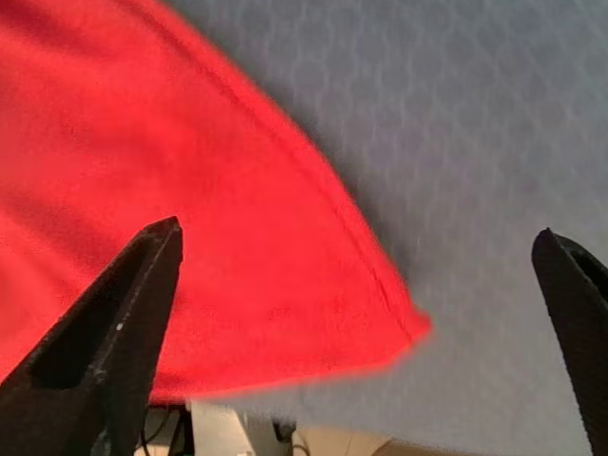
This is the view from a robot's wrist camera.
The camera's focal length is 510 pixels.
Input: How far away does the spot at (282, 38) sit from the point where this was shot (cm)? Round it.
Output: 11
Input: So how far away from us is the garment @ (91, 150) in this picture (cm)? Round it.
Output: 13
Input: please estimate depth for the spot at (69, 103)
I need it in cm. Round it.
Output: 11
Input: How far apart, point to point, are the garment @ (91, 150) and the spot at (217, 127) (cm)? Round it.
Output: 3
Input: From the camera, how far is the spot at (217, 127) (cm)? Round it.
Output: 12
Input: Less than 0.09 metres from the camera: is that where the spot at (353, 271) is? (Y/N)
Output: N
